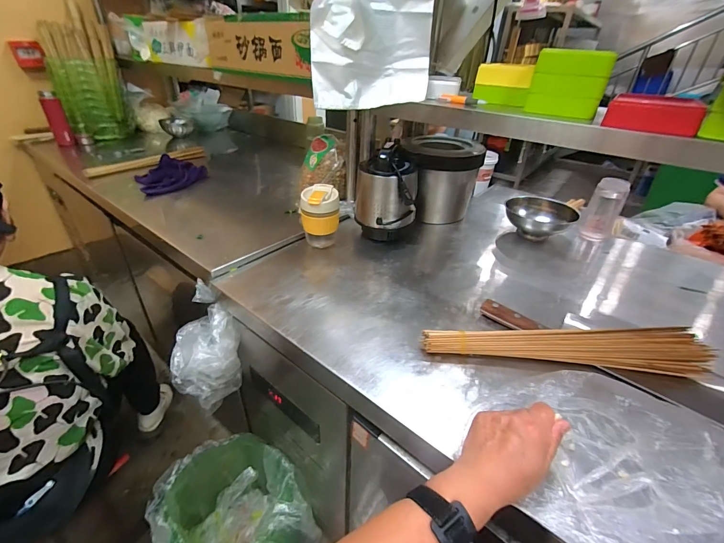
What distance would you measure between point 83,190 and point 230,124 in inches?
35.84

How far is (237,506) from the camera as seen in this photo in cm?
88.1

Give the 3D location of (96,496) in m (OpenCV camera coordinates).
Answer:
(-0.775, 0.658, 0.996)

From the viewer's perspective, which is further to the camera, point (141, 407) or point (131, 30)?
point (131, 30)

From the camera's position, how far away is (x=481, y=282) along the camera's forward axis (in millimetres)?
676

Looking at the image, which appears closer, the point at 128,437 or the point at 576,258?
the point at 576,258

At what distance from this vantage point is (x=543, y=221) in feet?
2.73

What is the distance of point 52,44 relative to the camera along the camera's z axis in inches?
56.92

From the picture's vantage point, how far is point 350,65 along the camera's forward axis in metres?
0.71

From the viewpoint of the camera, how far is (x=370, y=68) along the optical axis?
28.25 inches

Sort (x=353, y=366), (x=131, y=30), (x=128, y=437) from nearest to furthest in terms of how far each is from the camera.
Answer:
(x=353, y=366), (x=128, y=437), (x=131, y=30)

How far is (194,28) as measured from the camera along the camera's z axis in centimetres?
106.9

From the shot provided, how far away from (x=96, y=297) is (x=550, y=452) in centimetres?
84.3

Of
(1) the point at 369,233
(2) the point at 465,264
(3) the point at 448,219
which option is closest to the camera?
(2) the point at 465,264

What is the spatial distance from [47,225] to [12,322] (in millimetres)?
1572

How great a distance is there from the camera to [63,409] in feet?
2.05

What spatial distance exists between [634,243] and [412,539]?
0.89 metres

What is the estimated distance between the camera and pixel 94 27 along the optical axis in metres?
1.57

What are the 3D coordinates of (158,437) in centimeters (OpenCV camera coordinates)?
(-69.0, 56.3, 115.8)

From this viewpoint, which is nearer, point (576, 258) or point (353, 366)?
point (353, 366)

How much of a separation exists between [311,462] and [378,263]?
460 millimetres

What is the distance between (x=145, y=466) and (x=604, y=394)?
1295 millimetres

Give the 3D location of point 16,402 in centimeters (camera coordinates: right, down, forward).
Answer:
(-57.4, 21.7, 56.8)
